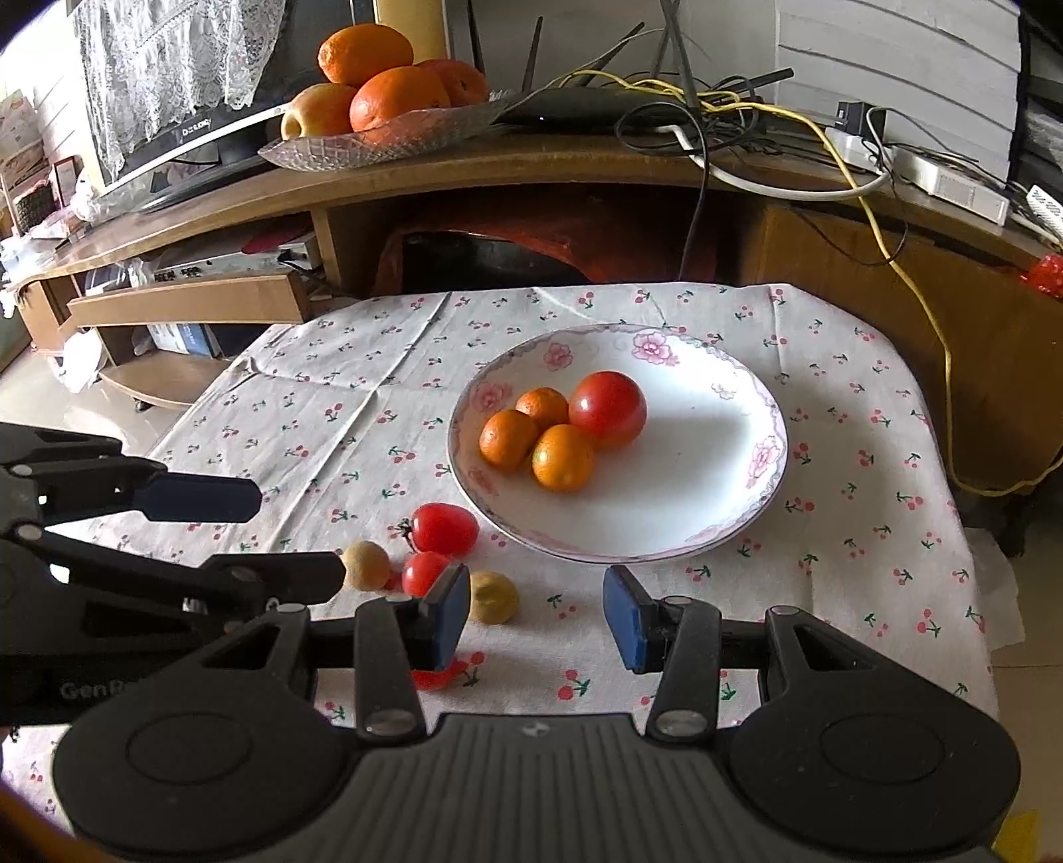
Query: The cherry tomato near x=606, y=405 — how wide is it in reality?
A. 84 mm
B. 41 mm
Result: B
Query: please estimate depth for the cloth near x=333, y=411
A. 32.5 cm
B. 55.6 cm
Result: A
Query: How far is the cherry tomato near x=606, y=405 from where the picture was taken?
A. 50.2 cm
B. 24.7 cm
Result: B
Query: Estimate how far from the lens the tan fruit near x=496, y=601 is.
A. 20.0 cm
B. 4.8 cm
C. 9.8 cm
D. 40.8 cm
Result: A
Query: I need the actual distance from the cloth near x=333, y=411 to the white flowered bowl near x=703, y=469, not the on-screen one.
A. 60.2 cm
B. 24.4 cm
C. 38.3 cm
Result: B
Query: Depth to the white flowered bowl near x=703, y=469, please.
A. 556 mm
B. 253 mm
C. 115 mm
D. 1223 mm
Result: B
